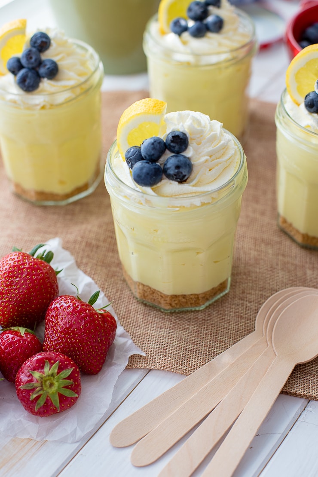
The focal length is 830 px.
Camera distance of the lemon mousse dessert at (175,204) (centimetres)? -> I'd estimate 43.3cm.
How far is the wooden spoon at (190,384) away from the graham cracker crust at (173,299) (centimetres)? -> About 6.4cm.
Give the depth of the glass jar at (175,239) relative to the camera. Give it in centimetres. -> Maybe 45.0cm.
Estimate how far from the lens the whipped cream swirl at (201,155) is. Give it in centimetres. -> 44.0cm from the camera.
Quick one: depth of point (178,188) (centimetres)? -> Depth: 43.4cm.
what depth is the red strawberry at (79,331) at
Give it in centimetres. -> I'd say 43.6cm.
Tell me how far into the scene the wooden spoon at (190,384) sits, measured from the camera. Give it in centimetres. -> About 44.0cm from the camera.
